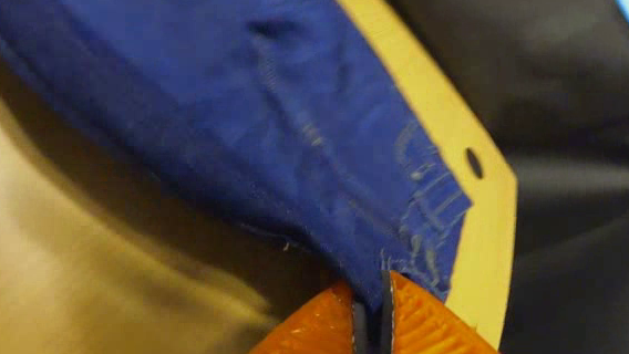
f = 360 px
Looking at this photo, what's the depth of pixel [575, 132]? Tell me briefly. The camera is 49.7 cm from pixel [575, 132].
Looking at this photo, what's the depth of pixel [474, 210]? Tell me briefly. The camera is 41.1 cm from pixel [474, 210].
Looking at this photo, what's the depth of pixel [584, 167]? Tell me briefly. The camera is 54.0 cm from pixel [584, 167].
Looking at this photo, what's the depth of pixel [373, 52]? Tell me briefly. The camera is 36.4 cm from pixel [373, 52].
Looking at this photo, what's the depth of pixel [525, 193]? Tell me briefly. The camera is 62.0 cm from pixel [525, 193].
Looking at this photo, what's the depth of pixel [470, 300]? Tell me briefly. The camera is 33.0 cm from pixel [470, 300].
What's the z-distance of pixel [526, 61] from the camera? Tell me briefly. I'd estimate 43.8 cm.
